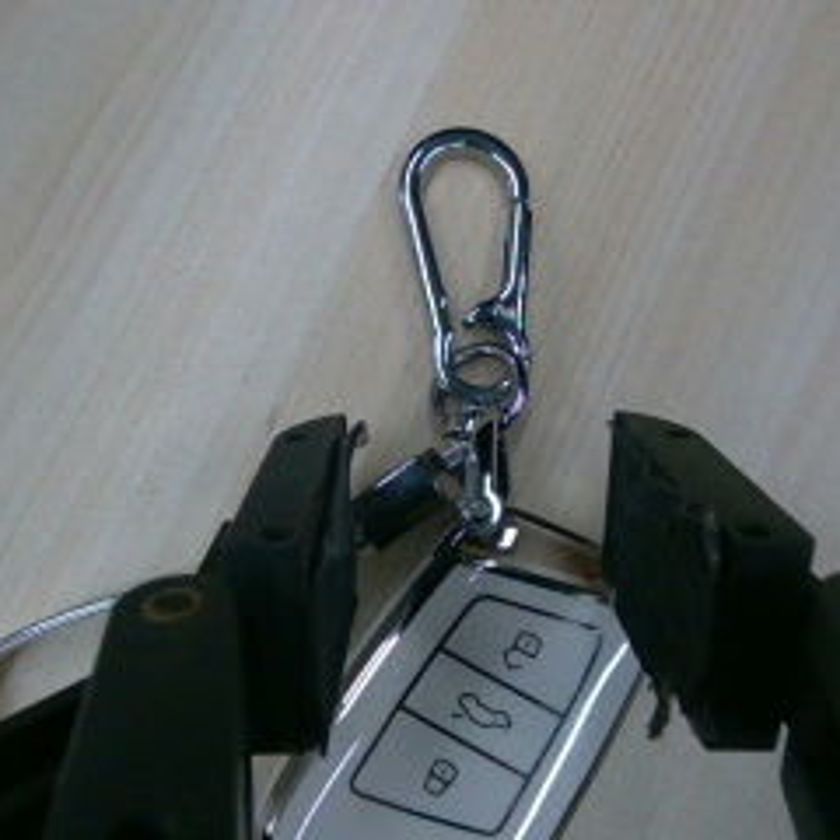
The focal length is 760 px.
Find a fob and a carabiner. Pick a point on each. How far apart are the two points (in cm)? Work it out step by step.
Fob: at (495, 673), depth ≈ 10.9 cm
Carabiner: at (474, 145), depth ≈ 12.4 cm
Offset in the image plane ≈ 8.1 cm
Depth offset = 12.4 - 10.9 = 1.5 cm
Straight-line distance = √(offset in the image plane² + depth offset²) = √(8.1² + 1.5²) = 8.2 cm
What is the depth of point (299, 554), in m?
0.070
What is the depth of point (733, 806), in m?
0.125
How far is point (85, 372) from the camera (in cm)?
12.5
